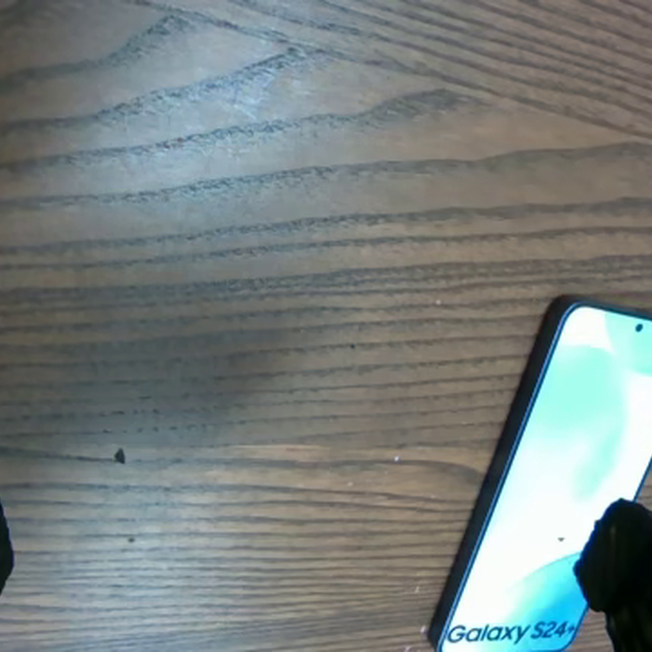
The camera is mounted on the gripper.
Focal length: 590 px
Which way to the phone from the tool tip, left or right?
right
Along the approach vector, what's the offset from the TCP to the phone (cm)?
12 cm
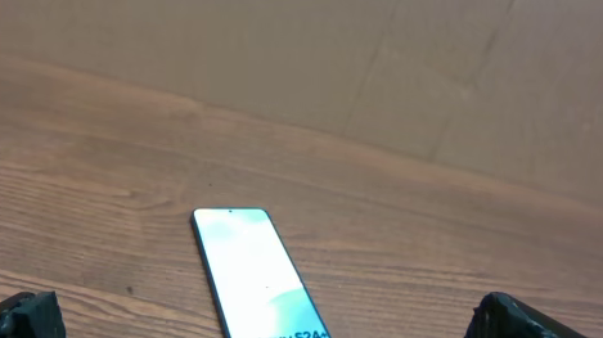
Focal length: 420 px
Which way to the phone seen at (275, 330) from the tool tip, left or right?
right
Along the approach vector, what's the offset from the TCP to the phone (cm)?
14 cm
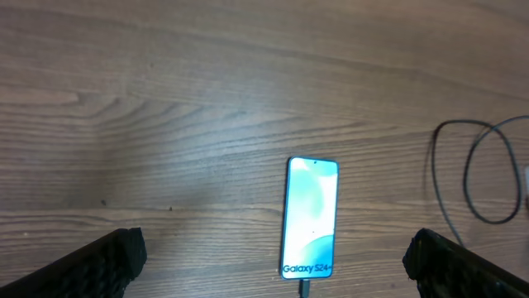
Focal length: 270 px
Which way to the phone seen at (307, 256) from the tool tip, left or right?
right
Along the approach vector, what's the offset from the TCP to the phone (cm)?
18 cm
